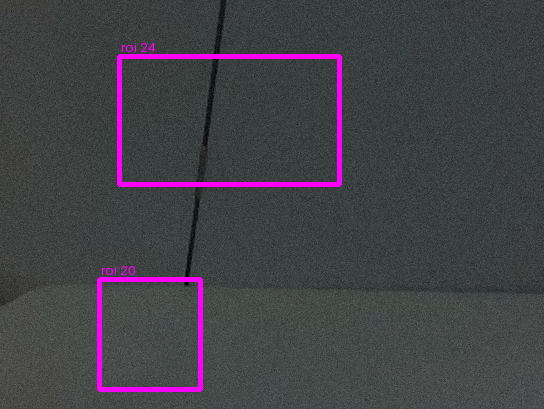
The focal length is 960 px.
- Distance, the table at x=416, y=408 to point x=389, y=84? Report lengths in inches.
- 9.4 inches
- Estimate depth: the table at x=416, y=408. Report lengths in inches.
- 27.8 inches
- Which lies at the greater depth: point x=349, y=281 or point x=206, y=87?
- point x=349, y=281
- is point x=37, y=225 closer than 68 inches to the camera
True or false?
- true
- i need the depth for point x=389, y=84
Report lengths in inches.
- 25.5 inches
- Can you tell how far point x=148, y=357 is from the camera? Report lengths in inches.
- 27.7 inches
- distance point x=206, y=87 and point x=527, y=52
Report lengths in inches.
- 8.2 inches
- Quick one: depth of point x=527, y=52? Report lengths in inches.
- 25.3 inches
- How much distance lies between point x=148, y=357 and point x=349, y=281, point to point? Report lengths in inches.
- 7.2 inches
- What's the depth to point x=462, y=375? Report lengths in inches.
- 29.1 inches
